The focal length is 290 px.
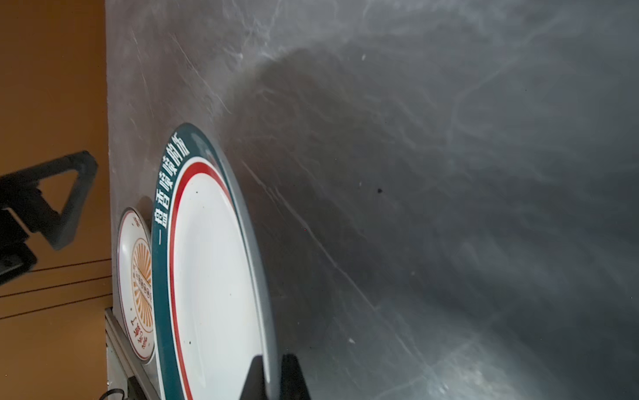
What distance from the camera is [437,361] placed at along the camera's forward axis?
0.119m

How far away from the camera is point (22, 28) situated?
1.362ft

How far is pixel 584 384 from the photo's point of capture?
94 millimetres

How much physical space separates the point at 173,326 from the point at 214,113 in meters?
0.152

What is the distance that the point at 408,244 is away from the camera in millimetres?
125

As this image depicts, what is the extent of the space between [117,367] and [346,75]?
2.120 feet

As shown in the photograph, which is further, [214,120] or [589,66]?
[214,120]

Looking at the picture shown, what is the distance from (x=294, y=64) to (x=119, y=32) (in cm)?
40.7

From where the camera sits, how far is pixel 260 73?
0.183 metres

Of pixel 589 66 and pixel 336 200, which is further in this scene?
pixel 336 200

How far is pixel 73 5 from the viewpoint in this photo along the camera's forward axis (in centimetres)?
46.2

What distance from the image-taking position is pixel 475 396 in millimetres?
111

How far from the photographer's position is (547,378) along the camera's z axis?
99 millimetres

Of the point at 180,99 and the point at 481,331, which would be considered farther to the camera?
the point at 180,99

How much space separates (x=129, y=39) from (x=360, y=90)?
396 mm

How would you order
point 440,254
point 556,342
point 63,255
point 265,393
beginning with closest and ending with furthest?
point 265,393
point 556,342
point 440,254
point 63,255

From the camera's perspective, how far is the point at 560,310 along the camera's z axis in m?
0.096

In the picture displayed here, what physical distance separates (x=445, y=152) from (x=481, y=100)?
0.060 feet

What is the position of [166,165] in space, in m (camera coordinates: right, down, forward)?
(-0.097, -0.021, 0.173)

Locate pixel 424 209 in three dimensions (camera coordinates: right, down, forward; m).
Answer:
(0.039, 0.003, 0.120)

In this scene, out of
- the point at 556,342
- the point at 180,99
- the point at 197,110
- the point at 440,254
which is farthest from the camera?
the point at 180,99

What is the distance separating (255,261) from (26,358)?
712mm

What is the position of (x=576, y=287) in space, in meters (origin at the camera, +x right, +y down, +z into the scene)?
(0.070, 0.023, 0.094)
